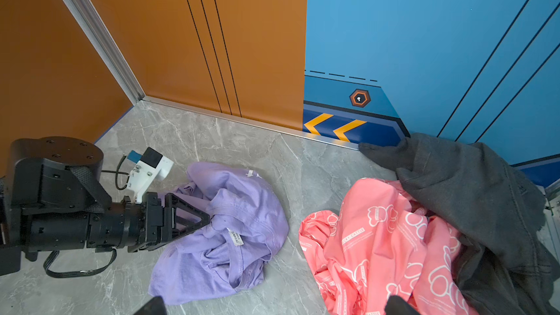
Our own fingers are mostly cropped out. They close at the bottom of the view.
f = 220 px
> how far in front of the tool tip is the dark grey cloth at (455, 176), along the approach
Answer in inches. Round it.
9 inches.
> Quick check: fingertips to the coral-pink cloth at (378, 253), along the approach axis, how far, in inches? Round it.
I'd say 6 inches.
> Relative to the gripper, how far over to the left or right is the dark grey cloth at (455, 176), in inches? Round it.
It comes to 11 inches right.
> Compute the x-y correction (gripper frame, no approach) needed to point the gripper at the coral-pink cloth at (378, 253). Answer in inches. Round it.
Move the gripper 5 inches right and 5 inches down.
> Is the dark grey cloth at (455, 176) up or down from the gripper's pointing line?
In the gripper frame, pointing straight at the dark grey cloth at (455, 176) requires the gripper to move down.
